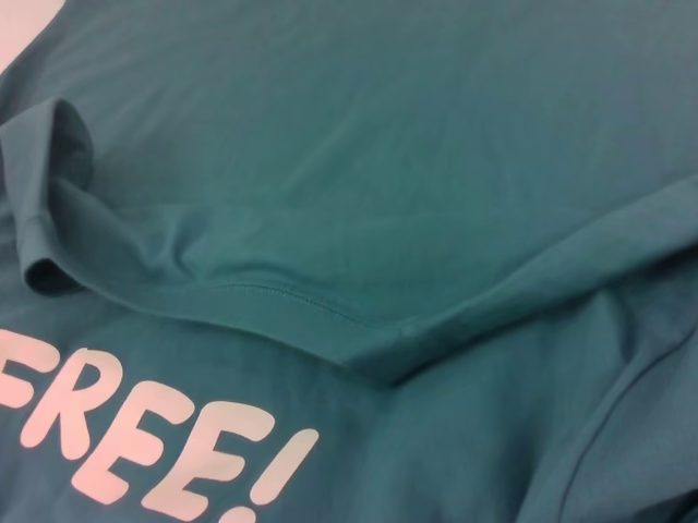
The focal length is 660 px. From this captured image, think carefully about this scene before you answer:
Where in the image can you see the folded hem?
(284, 293)

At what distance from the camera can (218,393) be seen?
286 millimetres

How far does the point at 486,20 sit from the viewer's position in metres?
0.394

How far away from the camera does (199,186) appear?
0.372m

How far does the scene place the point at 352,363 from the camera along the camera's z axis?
275 millimetres

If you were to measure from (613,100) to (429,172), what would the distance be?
0.096 metres

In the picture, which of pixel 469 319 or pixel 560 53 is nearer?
pixel 469 319

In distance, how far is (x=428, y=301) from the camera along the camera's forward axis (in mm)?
287

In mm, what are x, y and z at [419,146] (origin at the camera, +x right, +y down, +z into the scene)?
(34, -61, 346)

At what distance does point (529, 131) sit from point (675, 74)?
7.5 centimetres

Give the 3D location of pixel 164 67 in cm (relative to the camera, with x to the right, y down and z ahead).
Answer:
(-13.2, -13.6, 46.1)

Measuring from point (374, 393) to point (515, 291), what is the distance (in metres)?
0.072

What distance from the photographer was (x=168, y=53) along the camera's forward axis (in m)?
0.471

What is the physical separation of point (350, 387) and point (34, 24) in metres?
0.475

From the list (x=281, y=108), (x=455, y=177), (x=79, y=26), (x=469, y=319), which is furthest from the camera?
(x=79, y=26)

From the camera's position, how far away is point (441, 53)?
38.8 centimetres

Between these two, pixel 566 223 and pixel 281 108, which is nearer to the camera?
pixel 566 223

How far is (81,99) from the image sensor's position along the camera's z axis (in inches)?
18.31
